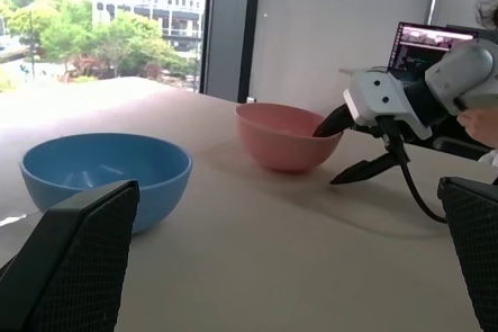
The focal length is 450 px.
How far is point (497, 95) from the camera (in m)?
0.368
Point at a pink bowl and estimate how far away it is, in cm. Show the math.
Position in the image: (286, 150)
Edge pixels: (237, 130), (335, 147)
Apparent size = sqrt((335 - 237)**2 + (147 - 130)**2) = 99 px
Actual size ~ 11.1 cm
Depth = focal length * actual size / apparent size = 450 * 11.1 / 99 = 50.5 cm
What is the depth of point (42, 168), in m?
0.376
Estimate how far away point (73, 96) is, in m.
0.764
